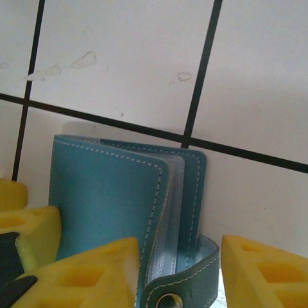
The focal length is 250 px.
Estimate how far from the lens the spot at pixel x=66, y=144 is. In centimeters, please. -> 12.9 centimeters
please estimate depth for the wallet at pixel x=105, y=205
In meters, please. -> 0.116 meters
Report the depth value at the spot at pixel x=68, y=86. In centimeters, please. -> 14.5 centimeters
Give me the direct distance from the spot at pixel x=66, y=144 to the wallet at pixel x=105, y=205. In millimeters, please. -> 38 millimeters
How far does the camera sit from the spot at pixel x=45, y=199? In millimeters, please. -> 154 millimeters
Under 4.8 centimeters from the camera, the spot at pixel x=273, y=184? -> Nope
